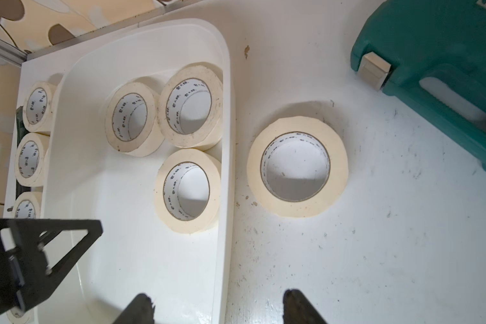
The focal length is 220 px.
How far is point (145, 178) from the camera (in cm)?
38.9
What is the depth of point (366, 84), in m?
0.268
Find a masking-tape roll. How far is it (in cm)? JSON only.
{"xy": [302, 129], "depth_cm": 26.0}
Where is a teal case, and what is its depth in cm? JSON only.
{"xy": [447, 38], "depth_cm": 20.0}
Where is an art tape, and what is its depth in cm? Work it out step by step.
Location: (39, 106)
Endpoints: (37, 132), (40, 81)
Apparent size = sqrt((40 - 37)**2 + (132 - 81)**2) = 51 px
Actual size ~ 11.3 cm
Distance from the camera = focal length * actual size / apparent size = 220 * 11.3 / 51 = 48.7 cm
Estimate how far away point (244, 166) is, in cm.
32.1
